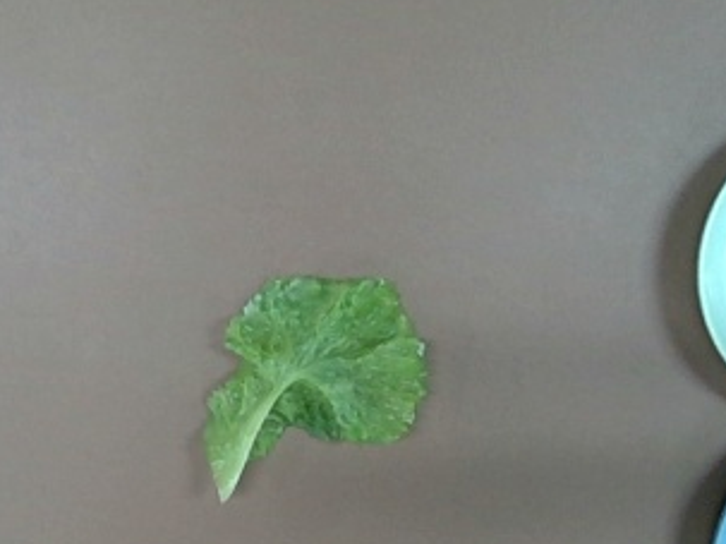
The distance of point (640, 255) from the lettuce at pixel (315, 375) is about 0.232m.
The lettuce at pixel (315, 375) lies at roughly 0.601m from the camera.
The 3D distance between point (121, 147) and point (374, 370) comes to 0.219m.
The estimated depth of point (3, 75) from the camera is 0.579m.
The real-world distance between point (554, 272) and point (252, 291) is approximately 0.200m.
